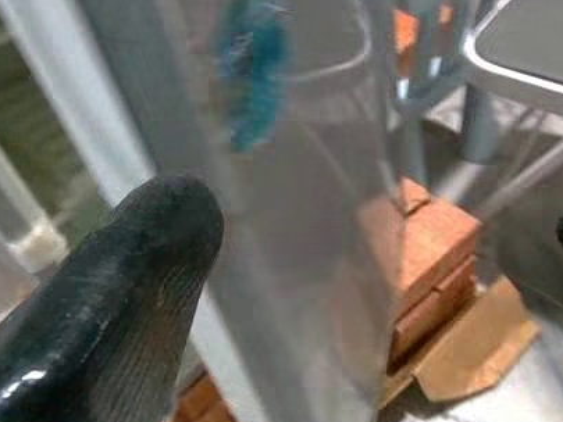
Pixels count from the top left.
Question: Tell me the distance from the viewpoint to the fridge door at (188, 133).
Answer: 24.7 cm

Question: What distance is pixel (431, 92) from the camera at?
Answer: 87.3 cm

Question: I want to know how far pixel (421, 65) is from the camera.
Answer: 84.1 cm

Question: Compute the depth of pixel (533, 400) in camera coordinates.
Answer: 77.9 cm

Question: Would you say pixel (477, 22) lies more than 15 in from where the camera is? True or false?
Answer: true

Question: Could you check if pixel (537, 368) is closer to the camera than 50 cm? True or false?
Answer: false

